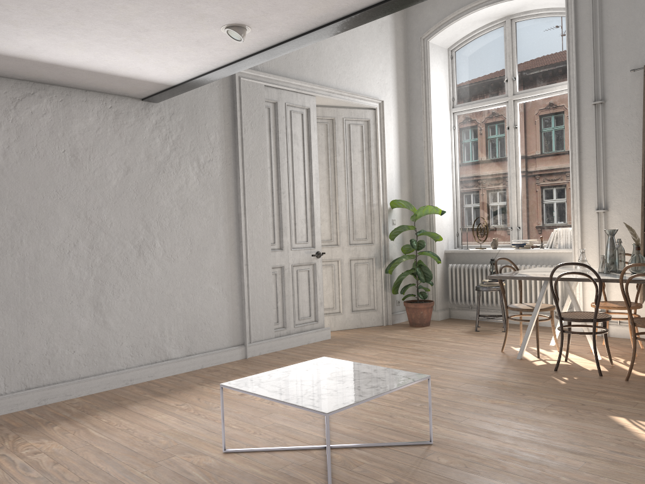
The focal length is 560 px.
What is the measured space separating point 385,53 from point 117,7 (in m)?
4.97

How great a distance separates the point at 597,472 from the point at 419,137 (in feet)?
18.1

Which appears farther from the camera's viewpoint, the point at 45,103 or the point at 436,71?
the point at 436,71

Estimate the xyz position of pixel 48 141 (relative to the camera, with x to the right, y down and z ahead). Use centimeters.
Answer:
(-212, -82, 433)

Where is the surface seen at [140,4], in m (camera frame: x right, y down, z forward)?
(-0.95, -1.27, 2.93)

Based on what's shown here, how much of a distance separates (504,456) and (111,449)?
224 centimetres

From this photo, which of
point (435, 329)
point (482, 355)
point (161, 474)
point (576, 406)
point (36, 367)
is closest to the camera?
point (161, 474)

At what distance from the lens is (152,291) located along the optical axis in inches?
195

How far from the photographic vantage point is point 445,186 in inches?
302

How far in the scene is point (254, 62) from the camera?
12.9ft

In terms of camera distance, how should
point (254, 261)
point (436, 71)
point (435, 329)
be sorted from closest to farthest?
1. point (254, 261)
2. point (435, 329)
3. point (436, 71)

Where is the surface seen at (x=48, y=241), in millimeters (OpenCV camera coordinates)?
(-2123, -40, 4323)

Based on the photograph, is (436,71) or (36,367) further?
(436,71)

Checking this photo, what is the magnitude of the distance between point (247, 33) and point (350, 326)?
4.44m

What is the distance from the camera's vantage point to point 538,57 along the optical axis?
694 centimetres

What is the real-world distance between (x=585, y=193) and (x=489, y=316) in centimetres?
183

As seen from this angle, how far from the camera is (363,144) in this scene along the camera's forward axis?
717cm

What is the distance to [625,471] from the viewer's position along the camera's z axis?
8.99 feet

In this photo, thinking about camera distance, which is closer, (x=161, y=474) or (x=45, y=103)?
(x=161, y=474)

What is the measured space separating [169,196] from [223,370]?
5.49 ft

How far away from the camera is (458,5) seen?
7.12m

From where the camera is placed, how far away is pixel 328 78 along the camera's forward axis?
6.58 meters

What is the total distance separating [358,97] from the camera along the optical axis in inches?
273
